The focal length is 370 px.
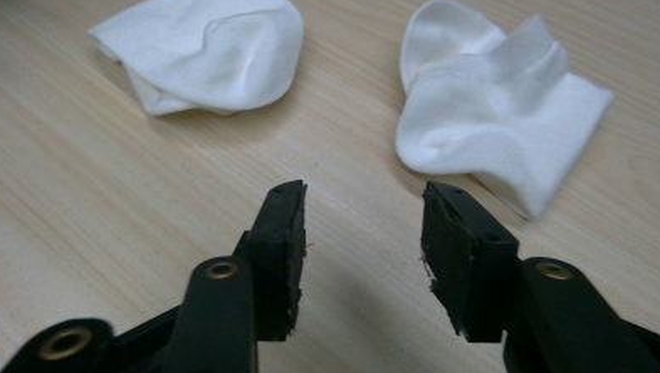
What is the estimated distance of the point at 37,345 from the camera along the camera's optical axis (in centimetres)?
5.4

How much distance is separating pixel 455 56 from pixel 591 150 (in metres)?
0.079

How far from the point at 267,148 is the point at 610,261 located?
0.148 metres

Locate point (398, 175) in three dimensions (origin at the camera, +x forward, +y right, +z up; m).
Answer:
(0.158, 0.030, 0.005)

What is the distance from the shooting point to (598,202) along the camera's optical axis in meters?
0.158

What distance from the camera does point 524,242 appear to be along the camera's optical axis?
146 millimetres

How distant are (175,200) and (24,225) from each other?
54 mm

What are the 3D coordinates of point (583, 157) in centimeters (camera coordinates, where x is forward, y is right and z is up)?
(16.9, 11.9, 1.4)

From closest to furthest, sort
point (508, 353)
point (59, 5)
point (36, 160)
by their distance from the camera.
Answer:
point (508, 353)
point (36, 160)
point (59, 5)

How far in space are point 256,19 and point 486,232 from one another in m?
0.137

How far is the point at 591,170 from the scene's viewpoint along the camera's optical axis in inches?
6.54

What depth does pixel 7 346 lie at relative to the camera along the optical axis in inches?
4.60

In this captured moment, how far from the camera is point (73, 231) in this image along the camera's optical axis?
13.6cm

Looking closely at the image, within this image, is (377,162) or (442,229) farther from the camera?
(377,162)

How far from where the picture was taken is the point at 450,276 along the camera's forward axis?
8.0 cm

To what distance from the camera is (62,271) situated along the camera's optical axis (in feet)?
0.423

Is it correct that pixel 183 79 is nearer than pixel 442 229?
No

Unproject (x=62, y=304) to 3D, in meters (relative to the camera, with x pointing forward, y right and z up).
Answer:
(0.124, -0.091, -0.040)

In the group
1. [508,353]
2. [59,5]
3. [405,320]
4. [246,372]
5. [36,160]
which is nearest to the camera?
[246,372]

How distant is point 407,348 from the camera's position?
0.124 meters

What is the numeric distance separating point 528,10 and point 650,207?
135mm

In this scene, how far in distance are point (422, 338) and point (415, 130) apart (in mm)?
83

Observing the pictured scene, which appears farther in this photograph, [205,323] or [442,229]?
[442,229]
